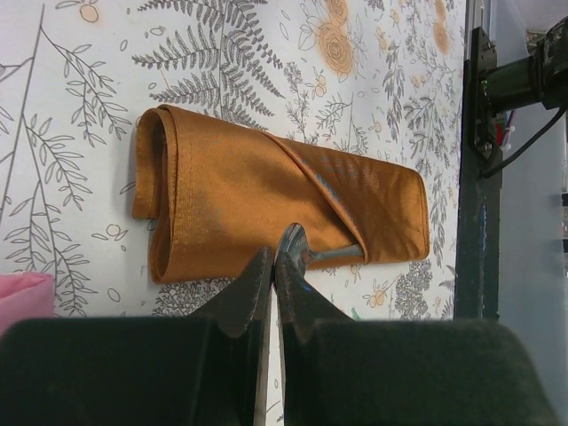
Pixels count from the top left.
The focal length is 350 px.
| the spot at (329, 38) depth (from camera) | 11 inches |
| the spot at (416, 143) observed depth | 14 inches |
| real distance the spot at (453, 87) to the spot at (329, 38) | 9 inches |
